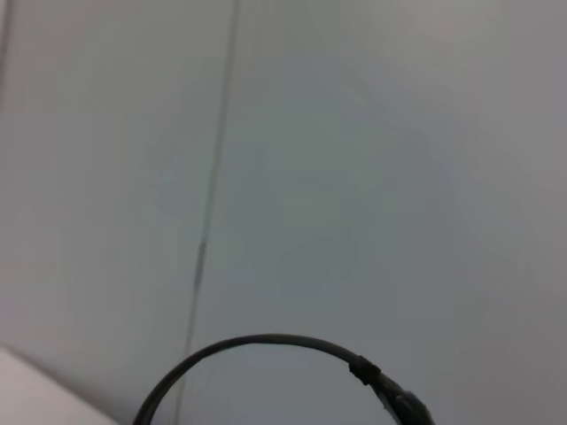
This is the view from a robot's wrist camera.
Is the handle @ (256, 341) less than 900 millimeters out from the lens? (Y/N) Y
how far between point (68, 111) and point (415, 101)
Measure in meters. 0.419 meters
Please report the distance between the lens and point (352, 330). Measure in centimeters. 41.1 centimeters
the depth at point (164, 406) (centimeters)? 53.0 centimeters
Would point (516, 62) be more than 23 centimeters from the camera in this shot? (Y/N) Y
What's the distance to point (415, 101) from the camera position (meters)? 0.385 meters
